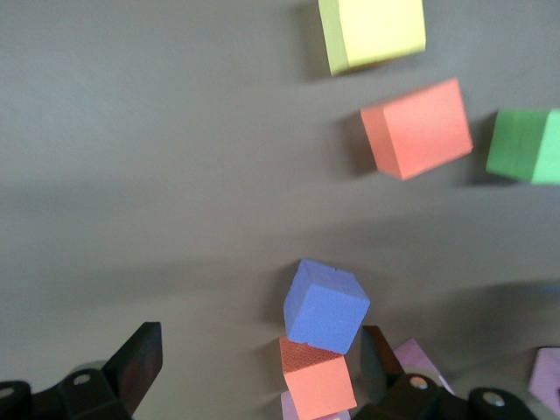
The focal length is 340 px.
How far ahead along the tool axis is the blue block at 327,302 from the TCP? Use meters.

Along the gripper's pointing direction, the blue block at 327,302 lies ahead of the fingertips by 0.130 m.

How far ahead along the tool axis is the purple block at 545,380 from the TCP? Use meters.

Along the gripper's pointing direction, the purple block at 545,380 lies ahead of the fingertips by 0.221 m.

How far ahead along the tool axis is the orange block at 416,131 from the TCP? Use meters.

Along the gripper's pointing direction, the orange block at 416,131 lies ahead of the fingertips by 0.111 m.

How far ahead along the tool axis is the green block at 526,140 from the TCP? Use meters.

Along the gripper's pointing direction, the green block at 526,140 lies ahead of the fingertips by 0.139 m.

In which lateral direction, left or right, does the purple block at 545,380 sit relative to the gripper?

With respect to the fingers, the purple block at 545,380 is located on the right.

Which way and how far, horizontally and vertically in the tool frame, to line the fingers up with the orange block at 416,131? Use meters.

The alignment correction needed for the orange block at 416,131 in the end effector's frame is 0.115 m right and 0.117 m up.

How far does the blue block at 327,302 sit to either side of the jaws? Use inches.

To line the gripper up with the blue block at 327,302, it needs to move 1.9 in right.

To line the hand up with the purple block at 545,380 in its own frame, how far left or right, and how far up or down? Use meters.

To center the purple block at 545,380 on the tool axis, the gripper moves 0.319 m right and 0.154 m down.

